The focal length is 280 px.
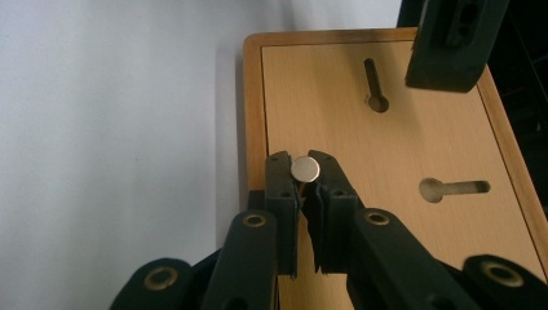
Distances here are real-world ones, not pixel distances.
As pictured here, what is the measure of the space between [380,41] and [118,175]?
0.402 ft

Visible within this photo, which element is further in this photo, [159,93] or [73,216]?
[159,93]

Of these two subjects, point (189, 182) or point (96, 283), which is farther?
point (189, 182)

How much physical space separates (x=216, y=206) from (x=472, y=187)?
99 millimetres

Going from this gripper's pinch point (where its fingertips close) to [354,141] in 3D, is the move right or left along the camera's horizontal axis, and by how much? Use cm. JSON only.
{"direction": "right", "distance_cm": 2.1}

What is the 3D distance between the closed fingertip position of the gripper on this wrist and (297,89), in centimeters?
3.3

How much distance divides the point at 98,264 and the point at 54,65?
0.07 m

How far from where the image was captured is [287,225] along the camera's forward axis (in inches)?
2.87

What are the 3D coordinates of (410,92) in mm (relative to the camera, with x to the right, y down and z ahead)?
(57, -26, 116)

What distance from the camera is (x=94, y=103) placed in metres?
0.10

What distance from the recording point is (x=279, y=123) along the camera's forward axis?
10.6 centimetres

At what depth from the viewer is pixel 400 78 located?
0.393ft

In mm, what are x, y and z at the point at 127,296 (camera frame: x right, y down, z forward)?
(-26, 25, 50)

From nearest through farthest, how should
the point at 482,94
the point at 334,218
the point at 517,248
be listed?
the point at 334,218 < the point at 517,248 < the point at 482,94

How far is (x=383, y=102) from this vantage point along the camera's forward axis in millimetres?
113

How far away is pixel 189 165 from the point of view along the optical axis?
11.9 cm

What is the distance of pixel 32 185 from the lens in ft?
0.27

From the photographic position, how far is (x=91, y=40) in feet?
0.34

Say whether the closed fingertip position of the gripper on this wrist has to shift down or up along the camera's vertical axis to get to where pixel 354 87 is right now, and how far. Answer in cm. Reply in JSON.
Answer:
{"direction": "up", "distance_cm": 3.4}

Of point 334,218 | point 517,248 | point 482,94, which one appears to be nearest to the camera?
point 334,218

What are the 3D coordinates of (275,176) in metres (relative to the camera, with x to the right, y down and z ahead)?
(0.001, 0.006, 0.082)

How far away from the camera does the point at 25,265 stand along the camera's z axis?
78 millimetres

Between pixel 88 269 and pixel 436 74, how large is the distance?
0.14m

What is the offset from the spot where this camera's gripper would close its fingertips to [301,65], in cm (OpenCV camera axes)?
(0.3, -4.5, 0.7)

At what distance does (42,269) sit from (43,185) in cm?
2.4
